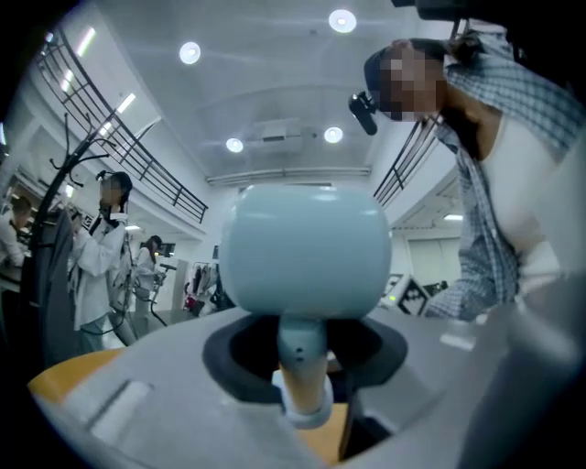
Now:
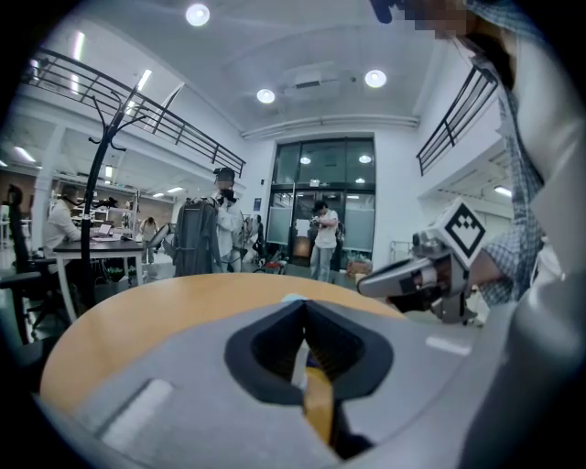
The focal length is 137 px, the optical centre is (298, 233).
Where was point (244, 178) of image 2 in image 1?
[205, 223]
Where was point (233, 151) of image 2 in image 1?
[197, 195]
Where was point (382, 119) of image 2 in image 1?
[338, 171]
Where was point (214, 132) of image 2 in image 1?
[180, 174]
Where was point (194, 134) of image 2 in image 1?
[160, 172]
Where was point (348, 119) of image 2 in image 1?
[308, 172]
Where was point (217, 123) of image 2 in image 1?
[184, 164]
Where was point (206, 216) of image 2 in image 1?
moved
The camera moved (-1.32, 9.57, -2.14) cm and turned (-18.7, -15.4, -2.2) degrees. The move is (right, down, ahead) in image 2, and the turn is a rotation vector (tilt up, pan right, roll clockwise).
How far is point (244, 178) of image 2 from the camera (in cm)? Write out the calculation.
In image 1: (205, 223)
Lens distortion: too large to triangulate
Estimated depth ≈ 443.7 cm
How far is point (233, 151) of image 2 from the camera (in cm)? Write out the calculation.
In image 1: (197, 195)
Lens distortion: too large to triangulate
Estimated depth ≈ 397.1 cm
